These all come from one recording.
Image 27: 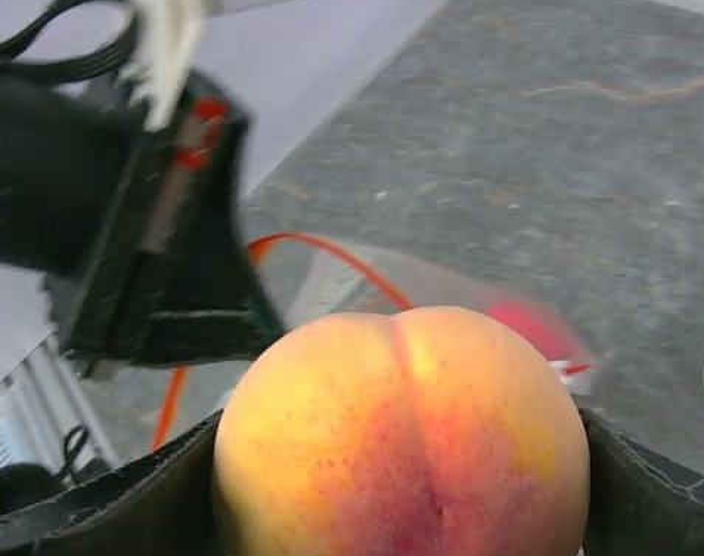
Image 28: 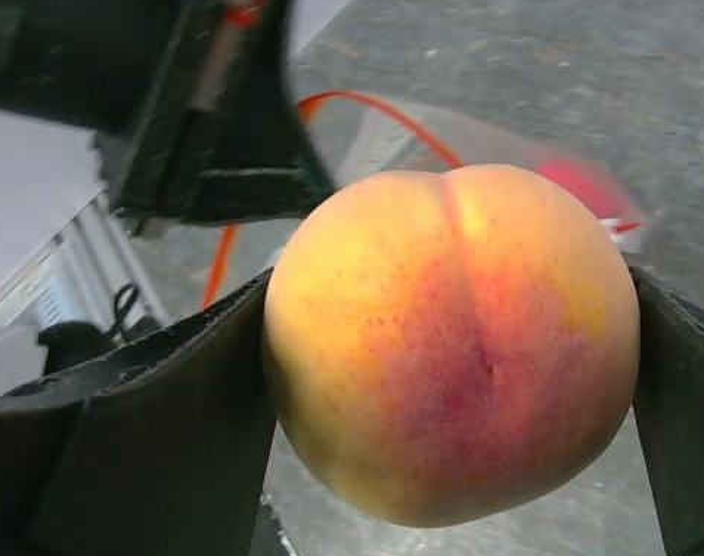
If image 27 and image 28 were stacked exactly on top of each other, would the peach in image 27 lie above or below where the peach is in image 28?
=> below
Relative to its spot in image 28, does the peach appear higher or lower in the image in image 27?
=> lower
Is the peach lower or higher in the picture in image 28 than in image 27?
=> higher
